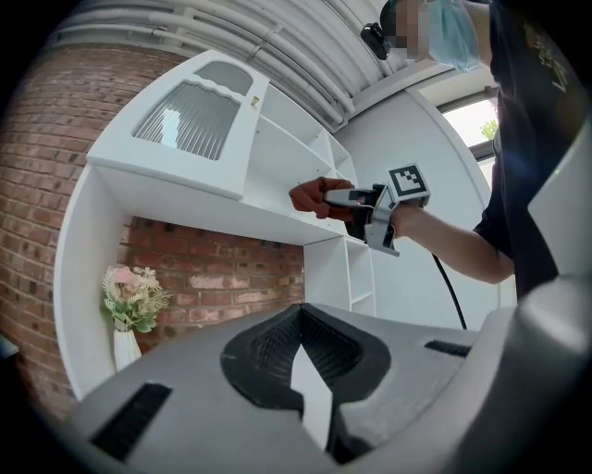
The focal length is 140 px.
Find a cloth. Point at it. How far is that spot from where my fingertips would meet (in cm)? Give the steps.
Where the fingertips would meet: pixel (306, 299), depth ≈ 11.0 cm
Cloth: pixel (310, 197), depth ≈ 28.7 cm
Ahead = object depth − fingertip depth = 28.7 − 11.0 = 17.7 cm
Right of the fingertips ≈ 1.9 cm
Down from the fingertips ≈ -13.3 cm
Total distance = √(ahead² + right² + down²) = √(17.7² + 1.9² + (-13.3)²) = 22.2 cm
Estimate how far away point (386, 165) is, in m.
1.02
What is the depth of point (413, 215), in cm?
18.8
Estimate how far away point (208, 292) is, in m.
0.43
